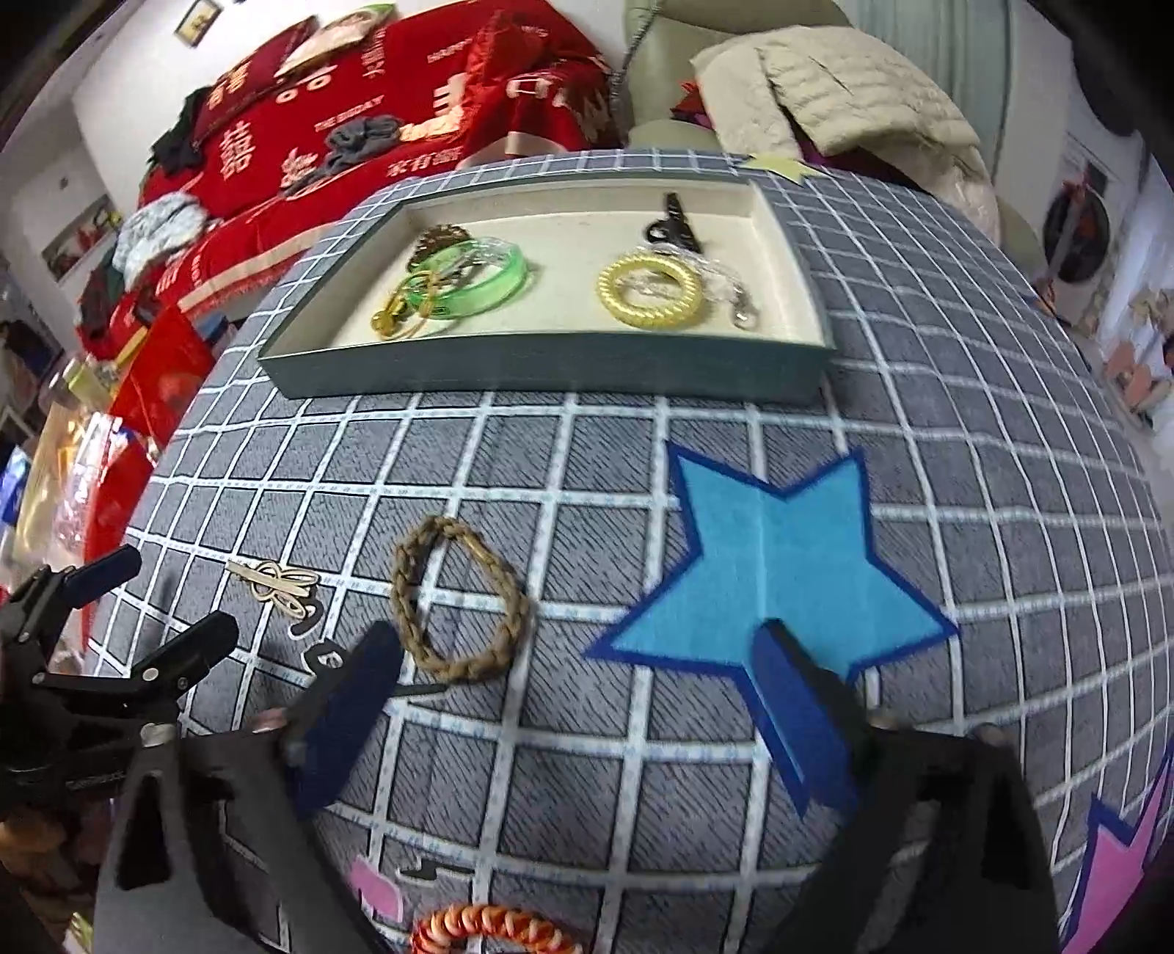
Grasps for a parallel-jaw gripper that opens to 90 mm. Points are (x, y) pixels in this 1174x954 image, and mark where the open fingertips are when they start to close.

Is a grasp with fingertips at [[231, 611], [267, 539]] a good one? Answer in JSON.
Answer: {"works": true}

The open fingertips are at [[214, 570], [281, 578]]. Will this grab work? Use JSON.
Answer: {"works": false, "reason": "slips"}

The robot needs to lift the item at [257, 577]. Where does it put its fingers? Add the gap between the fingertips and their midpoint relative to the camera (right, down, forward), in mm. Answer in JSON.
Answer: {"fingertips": [[238, 602], [259, 548]], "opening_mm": 28, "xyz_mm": [-151, 34, 168]}

